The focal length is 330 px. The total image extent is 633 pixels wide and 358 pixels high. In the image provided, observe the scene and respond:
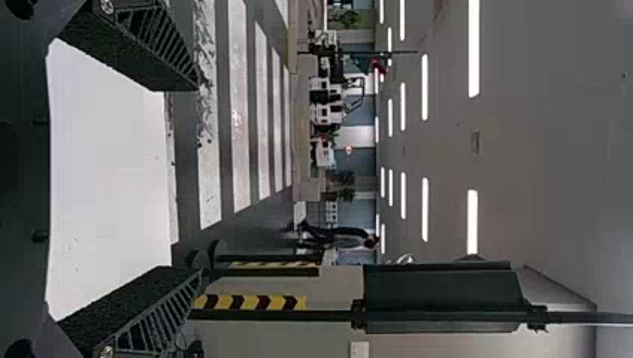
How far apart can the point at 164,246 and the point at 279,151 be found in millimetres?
4798

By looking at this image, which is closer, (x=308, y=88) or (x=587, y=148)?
(x=587, y=148)

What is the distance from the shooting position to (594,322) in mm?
1354

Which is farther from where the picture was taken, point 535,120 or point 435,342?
point 535,120

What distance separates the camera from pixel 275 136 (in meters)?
5.090

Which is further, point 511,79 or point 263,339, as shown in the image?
point 511,79

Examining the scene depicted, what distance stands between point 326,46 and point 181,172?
741.1 cm

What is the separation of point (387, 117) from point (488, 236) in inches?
321.76

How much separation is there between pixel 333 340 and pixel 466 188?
2.893m

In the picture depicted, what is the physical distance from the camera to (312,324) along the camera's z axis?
2.277 metres

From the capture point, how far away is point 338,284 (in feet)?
8.585

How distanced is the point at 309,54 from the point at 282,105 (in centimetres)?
158.0

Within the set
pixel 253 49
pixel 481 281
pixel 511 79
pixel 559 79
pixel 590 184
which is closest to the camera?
pixel 481 281

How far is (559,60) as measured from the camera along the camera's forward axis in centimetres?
242.5

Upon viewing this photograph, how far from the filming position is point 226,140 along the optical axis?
2981 mm

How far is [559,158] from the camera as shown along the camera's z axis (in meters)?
2.430

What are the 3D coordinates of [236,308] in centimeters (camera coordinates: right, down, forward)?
(-59.2, 91.0, 225.1)

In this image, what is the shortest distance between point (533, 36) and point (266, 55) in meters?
3.190

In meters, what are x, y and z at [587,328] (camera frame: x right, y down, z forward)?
(1.767, 1.008, 2.140)

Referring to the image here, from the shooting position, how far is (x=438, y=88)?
5.550 metres

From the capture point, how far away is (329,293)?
96.48 inches

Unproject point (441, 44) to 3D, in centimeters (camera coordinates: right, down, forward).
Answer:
(198.5, -222.5, 535.9)

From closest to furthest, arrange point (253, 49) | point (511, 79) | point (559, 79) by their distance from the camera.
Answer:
point (559, 79)
point (511, 79)
point (253, 49)
